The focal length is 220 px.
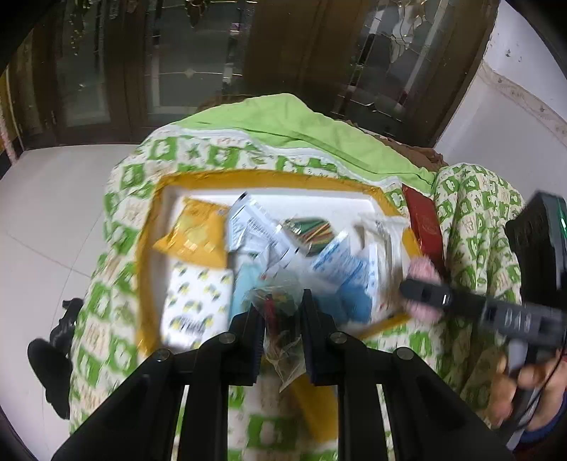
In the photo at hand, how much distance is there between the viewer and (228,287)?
17.8cm

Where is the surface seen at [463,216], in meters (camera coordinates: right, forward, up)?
(0.307, 0.275, 0.038)

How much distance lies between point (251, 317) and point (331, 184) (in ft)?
0.740

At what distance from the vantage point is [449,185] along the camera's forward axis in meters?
0.333

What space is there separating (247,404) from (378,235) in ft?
0.703

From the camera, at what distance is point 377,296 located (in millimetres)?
209

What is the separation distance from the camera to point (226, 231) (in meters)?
0.201

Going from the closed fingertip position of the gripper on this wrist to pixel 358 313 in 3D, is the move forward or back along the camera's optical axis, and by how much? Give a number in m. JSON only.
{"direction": "forward", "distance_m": 0.050}

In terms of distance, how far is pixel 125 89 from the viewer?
2.310ft

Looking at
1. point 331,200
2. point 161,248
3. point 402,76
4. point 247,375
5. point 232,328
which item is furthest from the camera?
point 402,76

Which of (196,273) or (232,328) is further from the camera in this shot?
(196,273)

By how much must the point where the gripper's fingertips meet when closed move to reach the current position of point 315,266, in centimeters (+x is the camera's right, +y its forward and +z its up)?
(3.3, 8.6, 0.7)

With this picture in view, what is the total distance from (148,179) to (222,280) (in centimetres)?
18.9

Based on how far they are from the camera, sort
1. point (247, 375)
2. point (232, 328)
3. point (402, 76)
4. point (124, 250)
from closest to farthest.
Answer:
point (247, 375), point (232, 328), point (124, 250), point (402, 76)

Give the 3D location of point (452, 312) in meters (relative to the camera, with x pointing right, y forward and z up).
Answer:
(0.113, 0.106, -0.049)

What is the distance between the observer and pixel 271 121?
12.15 inches

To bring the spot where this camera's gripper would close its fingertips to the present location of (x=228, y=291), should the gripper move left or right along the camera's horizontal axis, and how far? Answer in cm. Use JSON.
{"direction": "left", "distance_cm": 4.6}

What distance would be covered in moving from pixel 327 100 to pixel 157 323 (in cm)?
99.7

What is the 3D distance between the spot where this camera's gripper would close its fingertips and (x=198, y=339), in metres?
0.078

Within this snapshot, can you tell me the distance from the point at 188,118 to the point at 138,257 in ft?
0.819

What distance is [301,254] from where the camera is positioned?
0.774ft

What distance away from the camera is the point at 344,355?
0.221ft

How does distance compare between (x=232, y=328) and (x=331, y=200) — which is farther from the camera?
(x=331, y=200)

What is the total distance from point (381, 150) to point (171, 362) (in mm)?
452

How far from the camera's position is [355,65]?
0.658 metres

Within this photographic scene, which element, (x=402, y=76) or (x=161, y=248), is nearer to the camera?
(x=161, y=248)

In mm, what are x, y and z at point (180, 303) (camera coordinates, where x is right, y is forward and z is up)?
(-82, 155, -52)
